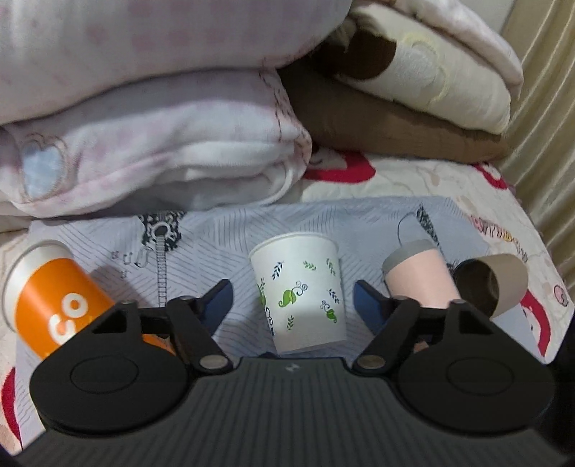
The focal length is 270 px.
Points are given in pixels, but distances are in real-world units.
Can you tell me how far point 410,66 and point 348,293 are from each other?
0.313 m

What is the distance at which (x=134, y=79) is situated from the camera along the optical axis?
0.552ft

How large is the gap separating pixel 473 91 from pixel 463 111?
4.9 cm

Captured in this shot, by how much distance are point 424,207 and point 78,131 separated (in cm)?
43.6

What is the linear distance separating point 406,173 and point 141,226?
1.382 ft

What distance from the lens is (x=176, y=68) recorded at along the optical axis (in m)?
0.177

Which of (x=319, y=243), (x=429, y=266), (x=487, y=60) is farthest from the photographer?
(x=487, y=60)

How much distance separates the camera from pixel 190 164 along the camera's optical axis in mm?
214

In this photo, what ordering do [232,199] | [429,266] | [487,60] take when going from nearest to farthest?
[429,266] < [232,199] < [487,60]

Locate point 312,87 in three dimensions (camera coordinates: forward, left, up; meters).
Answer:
(0.354, -0.033, 0.195)

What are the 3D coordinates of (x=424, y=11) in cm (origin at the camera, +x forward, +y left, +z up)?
(27.0, -20.5, 31.8)

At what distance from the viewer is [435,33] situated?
0.990 ft

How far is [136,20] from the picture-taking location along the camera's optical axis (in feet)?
0.368

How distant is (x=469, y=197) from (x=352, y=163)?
283 mm

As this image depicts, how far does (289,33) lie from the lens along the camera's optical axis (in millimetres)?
179

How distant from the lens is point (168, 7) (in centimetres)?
11.5

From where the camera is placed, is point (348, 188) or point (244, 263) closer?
point (244, 263)

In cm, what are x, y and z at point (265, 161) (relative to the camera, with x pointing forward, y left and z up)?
(24.4, 2.2, 5.6)

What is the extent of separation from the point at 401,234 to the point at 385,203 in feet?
0.159

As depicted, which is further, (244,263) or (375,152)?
(375,152)

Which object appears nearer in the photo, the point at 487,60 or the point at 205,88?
the point at 205,88

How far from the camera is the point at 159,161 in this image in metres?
0.198

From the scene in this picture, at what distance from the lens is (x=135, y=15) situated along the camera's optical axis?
0.357ft
